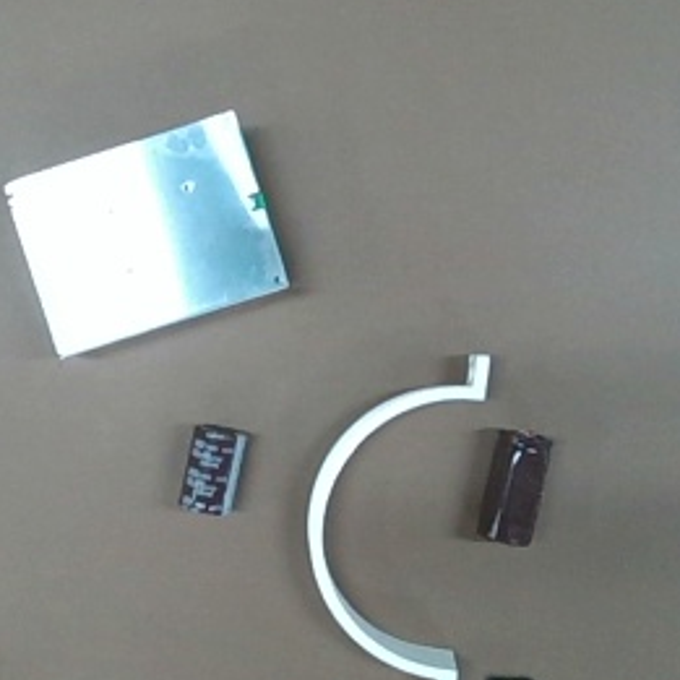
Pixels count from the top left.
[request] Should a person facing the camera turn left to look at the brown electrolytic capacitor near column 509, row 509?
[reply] yes
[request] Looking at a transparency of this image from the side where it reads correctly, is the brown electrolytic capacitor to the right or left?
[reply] right
